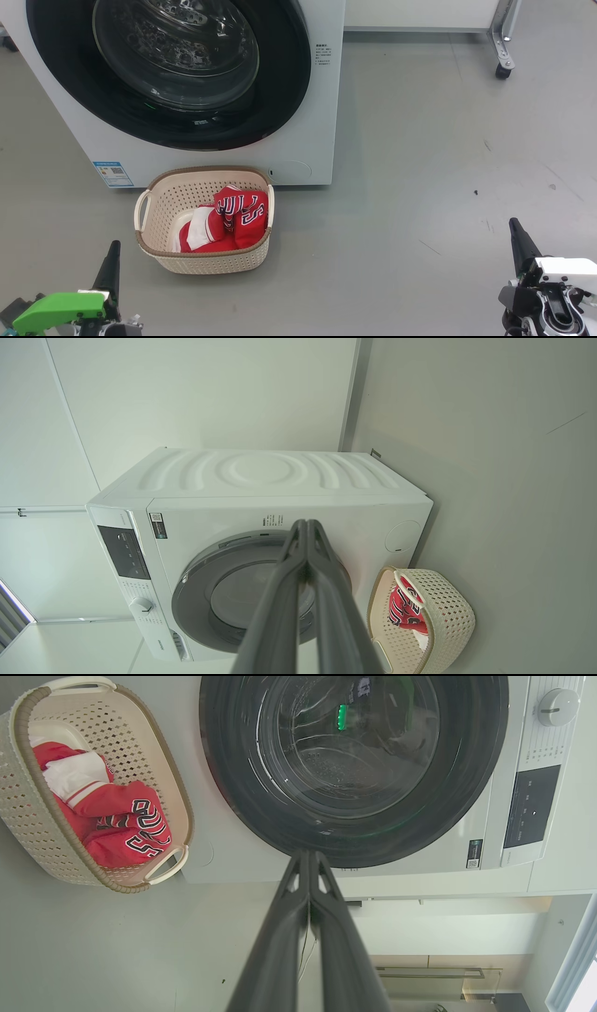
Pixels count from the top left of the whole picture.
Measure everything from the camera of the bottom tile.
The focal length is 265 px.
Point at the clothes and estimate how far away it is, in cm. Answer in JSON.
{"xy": [112, 819], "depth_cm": 34.5}
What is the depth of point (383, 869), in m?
0.524
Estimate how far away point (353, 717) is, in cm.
42.7
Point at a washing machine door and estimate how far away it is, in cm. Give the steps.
Position in the image: (352, 744)
Edge pixels: (204, 746), (501, 746)
Size in pixels = 501 - 204 = 297 px
Actual size ≈ 45.1 cm
Distance = focal length * actual size / size in pixels = 265 * 45.1 / 297 = 40.2 cm
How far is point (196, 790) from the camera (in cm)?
47.5
